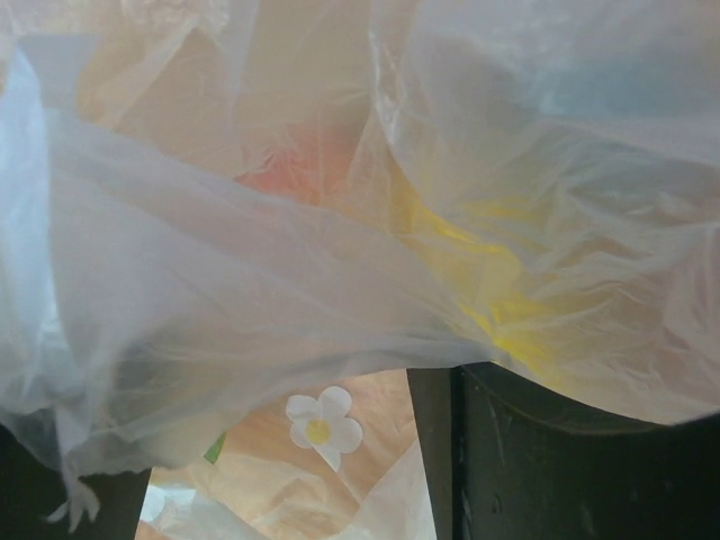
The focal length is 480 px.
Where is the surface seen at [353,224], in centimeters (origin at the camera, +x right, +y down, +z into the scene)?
(-0.3, -1.8, 19.4)

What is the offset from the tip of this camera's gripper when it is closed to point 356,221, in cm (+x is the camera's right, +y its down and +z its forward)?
(2.0, -3.7, 4.9)

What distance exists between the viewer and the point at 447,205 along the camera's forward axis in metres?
0.196

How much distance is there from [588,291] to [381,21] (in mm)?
131

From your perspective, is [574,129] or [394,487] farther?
[394,487]

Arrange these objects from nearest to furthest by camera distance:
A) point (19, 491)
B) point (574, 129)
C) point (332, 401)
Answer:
point (19, 491) < point (574, 129) < point (332, 401)

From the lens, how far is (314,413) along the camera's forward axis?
0.221 meters

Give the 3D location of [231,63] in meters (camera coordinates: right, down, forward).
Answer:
(-0.053, -0.085, 0.192)

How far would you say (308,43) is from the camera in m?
0.188

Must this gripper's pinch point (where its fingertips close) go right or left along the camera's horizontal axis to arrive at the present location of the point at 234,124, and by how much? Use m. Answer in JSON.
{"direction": "left", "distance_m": 0.031}

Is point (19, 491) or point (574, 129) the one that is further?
point (574, 129)

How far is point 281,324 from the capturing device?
14.9 cm

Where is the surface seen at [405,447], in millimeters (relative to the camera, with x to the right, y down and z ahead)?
(20, 81, 223)

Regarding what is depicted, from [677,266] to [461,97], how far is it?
0.102 meters

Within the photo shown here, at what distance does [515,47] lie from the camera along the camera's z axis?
0.184 metres

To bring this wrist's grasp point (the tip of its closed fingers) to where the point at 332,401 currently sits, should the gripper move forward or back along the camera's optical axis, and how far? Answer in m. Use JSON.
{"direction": "forward", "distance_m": 0.074}

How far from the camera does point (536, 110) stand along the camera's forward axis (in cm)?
18.8

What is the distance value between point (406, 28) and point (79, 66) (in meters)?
0.139

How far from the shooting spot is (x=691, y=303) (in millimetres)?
193

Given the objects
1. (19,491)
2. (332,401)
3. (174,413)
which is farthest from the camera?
(332,401)

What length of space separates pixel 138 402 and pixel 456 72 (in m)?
0.158

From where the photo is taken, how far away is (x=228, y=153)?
19.9cm

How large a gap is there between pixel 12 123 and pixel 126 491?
0.173 m

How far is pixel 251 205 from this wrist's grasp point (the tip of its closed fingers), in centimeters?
5.5

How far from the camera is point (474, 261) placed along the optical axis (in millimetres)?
198

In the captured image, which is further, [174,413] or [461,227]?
[461,227]

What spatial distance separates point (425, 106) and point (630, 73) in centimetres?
7.2
